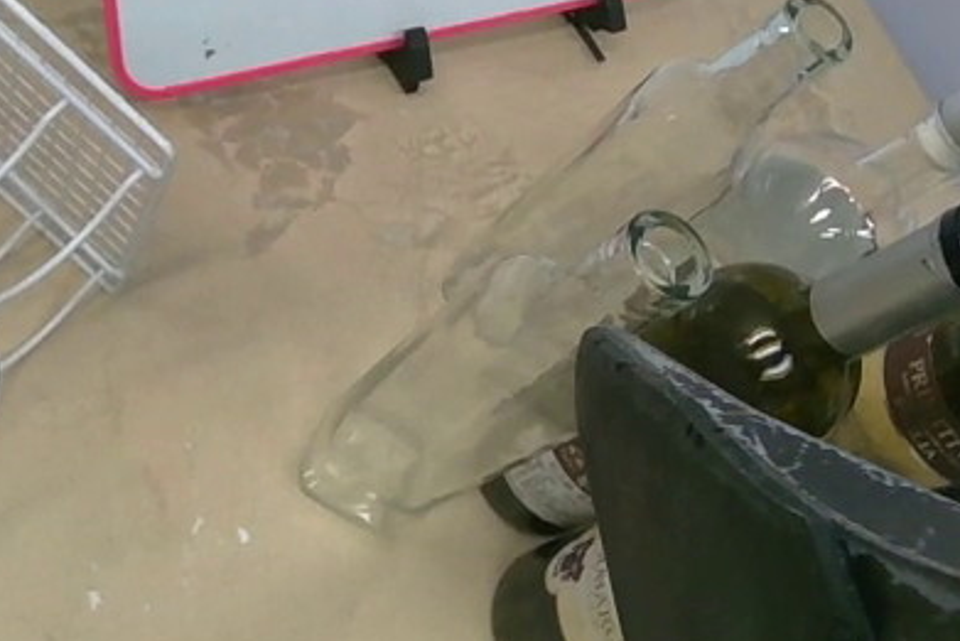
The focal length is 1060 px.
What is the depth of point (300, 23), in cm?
58.1
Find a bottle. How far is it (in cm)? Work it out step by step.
Position in the image: (651, 163)
Edges: (609, 119), (694, 210)
Size in the image = sqrt((694 - 609)^2 + (210 - 119)^2) = 125 px
Actual size ≈ 5.2 cm
Distance from the camera = focal length * actual size / size in the image = 1060 * 5.2 / 125 = 44.1 cm
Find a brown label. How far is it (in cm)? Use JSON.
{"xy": [919, 416], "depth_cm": 44.9}
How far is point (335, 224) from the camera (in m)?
0.58
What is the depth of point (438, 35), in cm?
63.4
